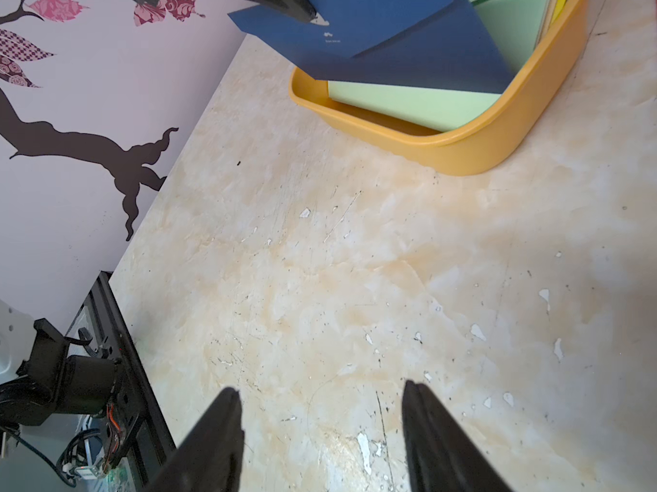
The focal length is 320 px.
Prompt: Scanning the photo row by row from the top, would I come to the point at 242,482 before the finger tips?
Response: No.

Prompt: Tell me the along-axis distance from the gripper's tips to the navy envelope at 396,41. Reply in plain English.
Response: Measured along the approach axis, the fingertips are short of the navy envelope at 396,41 by 17.8 cm.

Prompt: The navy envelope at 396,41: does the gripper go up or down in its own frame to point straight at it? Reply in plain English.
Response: For pointing at the navy envelope at 396,41, the required vertical shift in gripper coordinates is up.

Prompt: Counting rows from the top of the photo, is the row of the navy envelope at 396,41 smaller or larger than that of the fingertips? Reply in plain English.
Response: The row number is smaller for the navy envelope at 396,41.

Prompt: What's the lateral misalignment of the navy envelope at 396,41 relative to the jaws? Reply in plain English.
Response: Measured left/right from the fingertips, the navy envelope at 396,41 sits 4.7 cm to the right.

